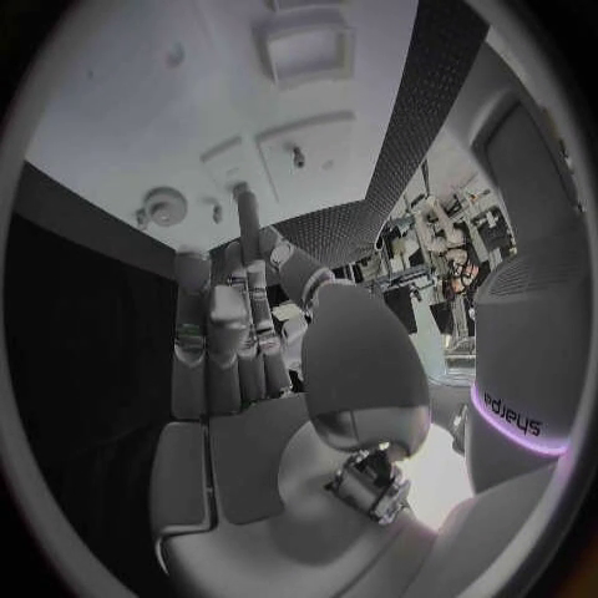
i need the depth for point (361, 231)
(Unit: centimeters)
Roughly 42.0 cm
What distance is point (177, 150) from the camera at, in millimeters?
Roughly 124 mm
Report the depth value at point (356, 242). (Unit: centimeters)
Roughly 48.3 cm
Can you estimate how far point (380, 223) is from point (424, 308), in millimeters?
Roughly 3029 mm
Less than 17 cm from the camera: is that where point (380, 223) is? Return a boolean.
False
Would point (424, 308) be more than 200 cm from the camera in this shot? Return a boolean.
True
